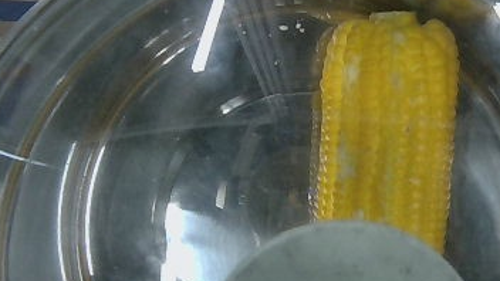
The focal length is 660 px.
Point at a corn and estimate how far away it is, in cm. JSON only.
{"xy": [391, 68], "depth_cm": 22.8}
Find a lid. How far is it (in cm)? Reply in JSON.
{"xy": [122, 155], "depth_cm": 26.2}
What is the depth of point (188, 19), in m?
0.223
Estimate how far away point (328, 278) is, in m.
0.150
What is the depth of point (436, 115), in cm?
23.1
